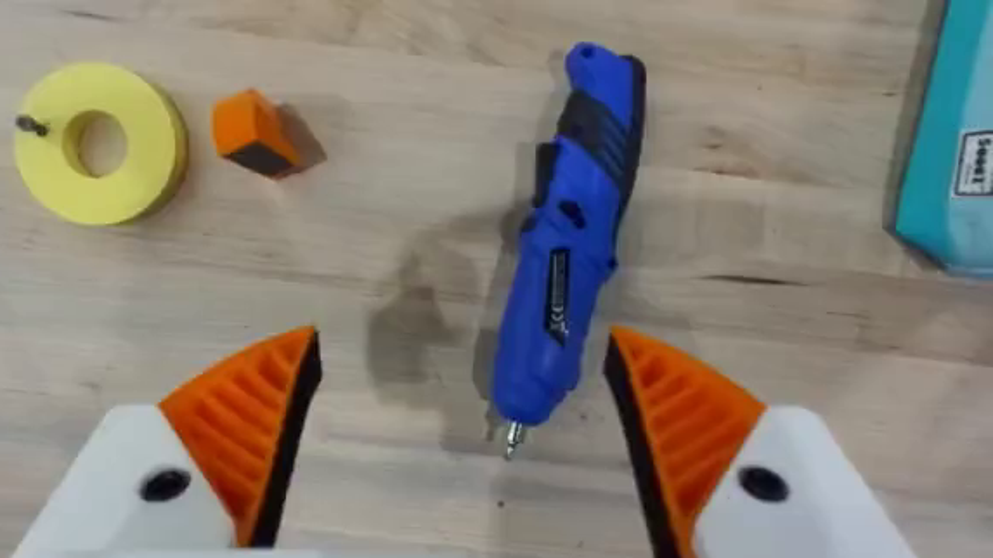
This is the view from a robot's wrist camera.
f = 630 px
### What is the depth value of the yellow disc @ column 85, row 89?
Its depth is about 35 centimetres.

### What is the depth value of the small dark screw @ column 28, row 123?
Its depth is about 33 centimetres.

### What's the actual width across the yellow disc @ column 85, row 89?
About 9 centimetres, judging by the image.

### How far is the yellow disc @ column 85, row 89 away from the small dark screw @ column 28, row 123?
Estimated: 3 centimetres.

